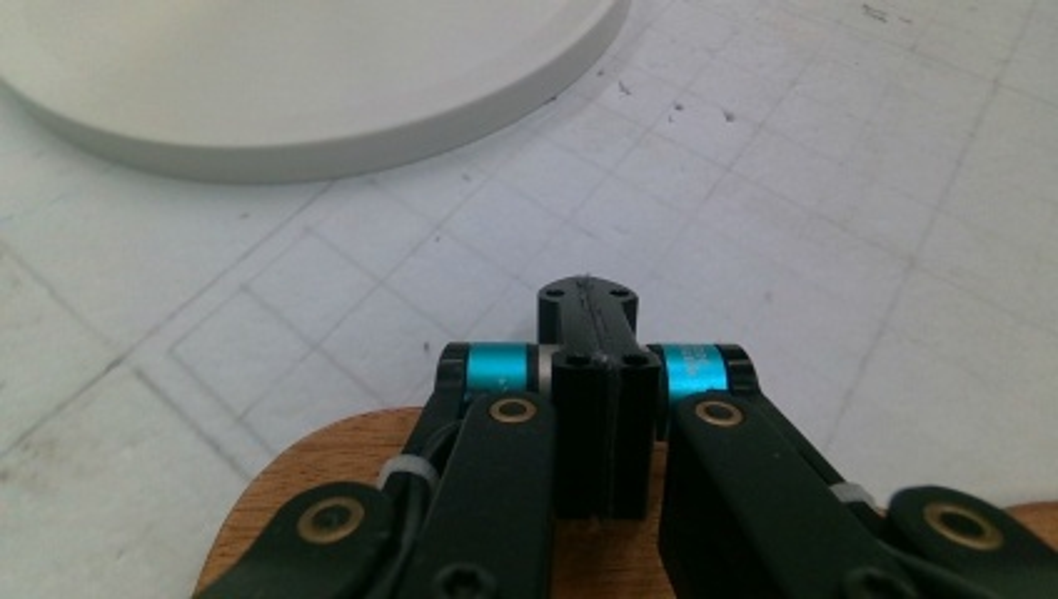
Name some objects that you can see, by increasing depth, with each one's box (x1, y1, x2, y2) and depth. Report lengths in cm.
1. brown wooden board: [197, 407, 1058, 599], 8.2 cm
2. white round plate: [0, 0, 629, 182], 13.7 cm

